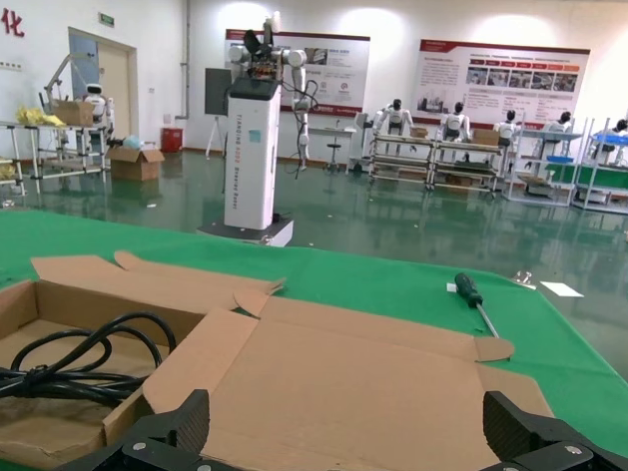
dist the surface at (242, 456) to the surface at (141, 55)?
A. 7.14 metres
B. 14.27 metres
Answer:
A. 7.14 metres
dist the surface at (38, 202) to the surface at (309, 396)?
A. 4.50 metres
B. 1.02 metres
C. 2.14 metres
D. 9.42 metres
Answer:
A. 4.50 metres
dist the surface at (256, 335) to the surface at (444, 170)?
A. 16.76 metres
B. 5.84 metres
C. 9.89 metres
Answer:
B. 5.84 metres
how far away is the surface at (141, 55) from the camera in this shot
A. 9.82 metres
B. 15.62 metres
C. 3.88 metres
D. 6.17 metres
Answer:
D. 6.17 metres
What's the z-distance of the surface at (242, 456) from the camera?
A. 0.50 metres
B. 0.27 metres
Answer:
B. 0.27 metres
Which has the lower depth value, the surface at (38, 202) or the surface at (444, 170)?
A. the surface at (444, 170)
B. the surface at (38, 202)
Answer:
B. the surface at (38, 202)
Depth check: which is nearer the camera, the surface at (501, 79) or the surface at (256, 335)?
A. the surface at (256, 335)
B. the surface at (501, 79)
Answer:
A. the surface at (256, 335)
